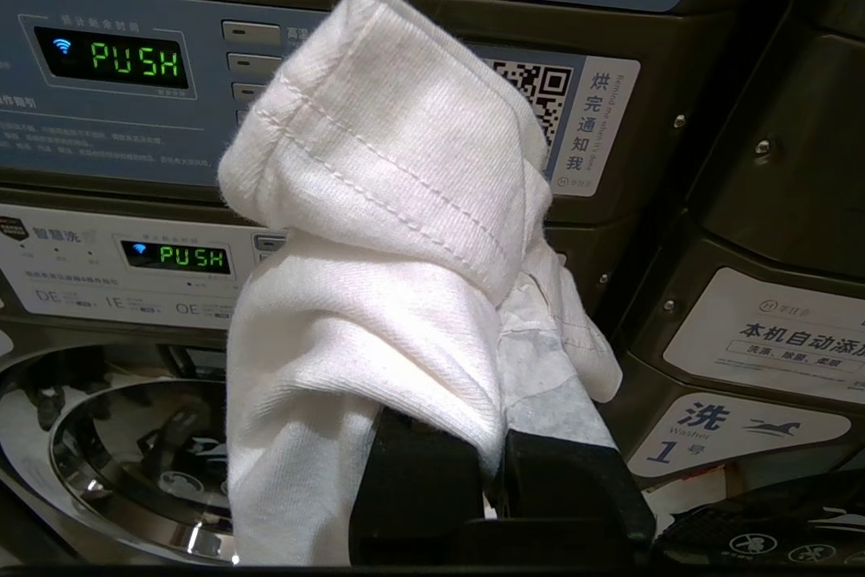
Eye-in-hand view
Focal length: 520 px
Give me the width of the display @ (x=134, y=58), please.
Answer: It's about 24 mm across.
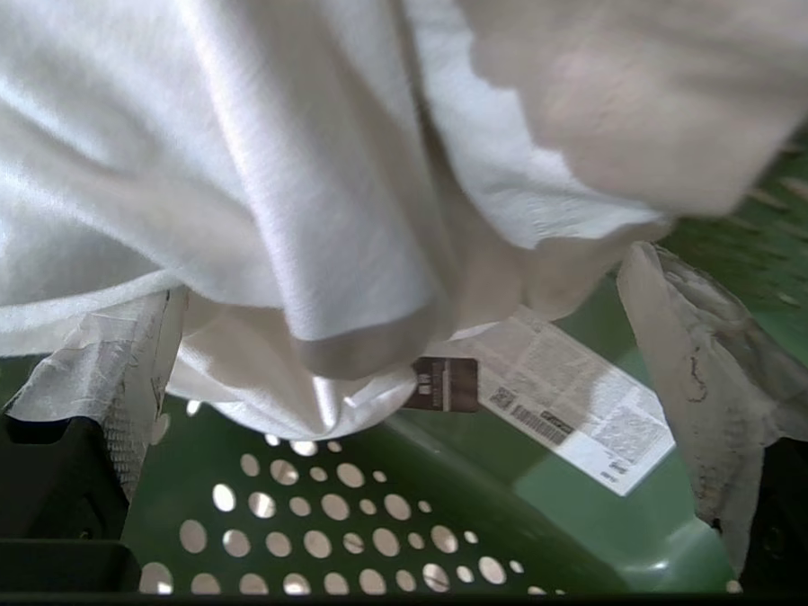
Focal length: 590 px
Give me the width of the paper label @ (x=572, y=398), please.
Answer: It's about 67 mm across.
